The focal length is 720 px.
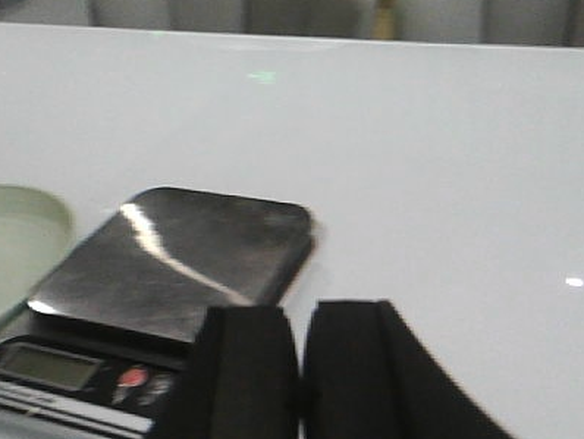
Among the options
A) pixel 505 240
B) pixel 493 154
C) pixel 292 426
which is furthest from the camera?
pixel 493 154

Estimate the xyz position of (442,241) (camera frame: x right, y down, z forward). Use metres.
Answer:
(0.103, 0.015, 0.502)

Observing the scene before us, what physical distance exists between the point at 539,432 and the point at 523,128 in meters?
0.346

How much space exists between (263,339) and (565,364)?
1.111 ft

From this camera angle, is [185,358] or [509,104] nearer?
[185,358]

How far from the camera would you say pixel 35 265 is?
1.642ft

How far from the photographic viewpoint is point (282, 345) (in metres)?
0.100

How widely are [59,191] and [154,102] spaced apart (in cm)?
19.1

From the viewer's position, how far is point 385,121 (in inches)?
26.63

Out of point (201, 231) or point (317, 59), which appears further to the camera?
point (317, 59)

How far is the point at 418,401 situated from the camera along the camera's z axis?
86mm

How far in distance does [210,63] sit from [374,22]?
333mm

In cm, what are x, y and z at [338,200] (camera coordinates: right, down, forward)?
(3.6, -1.5, 55.9)

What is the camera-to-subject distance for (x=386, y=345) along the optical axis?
0.101 metres

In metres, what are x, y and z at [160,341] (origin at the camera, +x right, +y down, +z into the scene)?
(-0.069, 0.063, 0.386)

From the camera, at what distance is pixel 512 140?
0.625m

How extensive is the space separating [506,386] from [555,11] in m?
0.829

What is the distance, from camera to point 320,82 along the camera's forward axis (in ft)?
2.534

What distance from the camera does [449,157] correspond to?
0.605 m

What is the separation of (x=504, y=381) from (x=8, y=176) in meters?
0.452

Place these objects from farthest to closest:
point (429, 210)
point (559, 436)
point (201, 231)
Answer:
point (429, 210)
point (201, 231)
point (559, 436)

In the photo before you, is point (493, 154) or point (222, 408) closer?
point (222, 408)

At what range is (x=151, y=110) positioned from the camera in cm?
73.9
